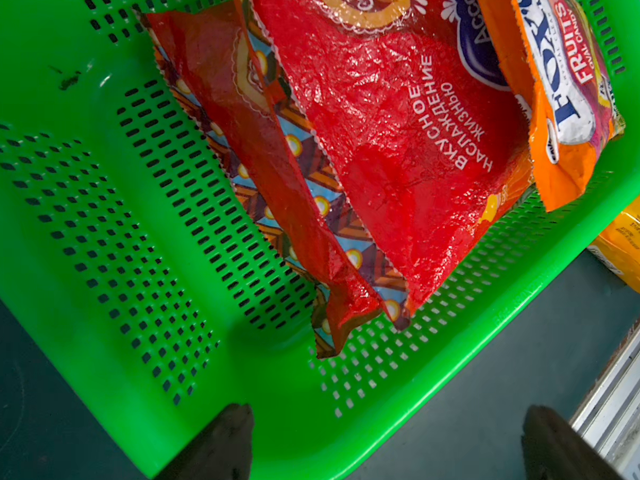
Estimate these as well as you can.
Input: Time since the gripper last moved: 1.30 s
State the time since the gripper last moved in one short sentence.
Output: The gripper last moved 1.30 s ago.
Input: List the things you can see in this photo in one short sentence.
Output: There is a basket with a large red bag and a smaller orange bag in it, part of a yellow-orange package outside it, and two dark gripper fingers at the bottom edge.
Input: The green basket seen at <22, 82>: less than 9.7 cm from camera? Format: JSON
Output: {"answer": false}
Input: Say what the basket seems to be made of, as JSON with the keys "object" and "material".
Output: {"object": "basket", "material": "plastic"}
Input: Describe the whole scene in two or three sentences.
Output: A bright green perforated basket sits on a dark surface, holding a shiny red bag with Russian text and an orange bag labelled Fox's. Part of a yellow-orange package and a metallic edge show at the right. Two dark, blurry gripper tips are visible along the bottom.
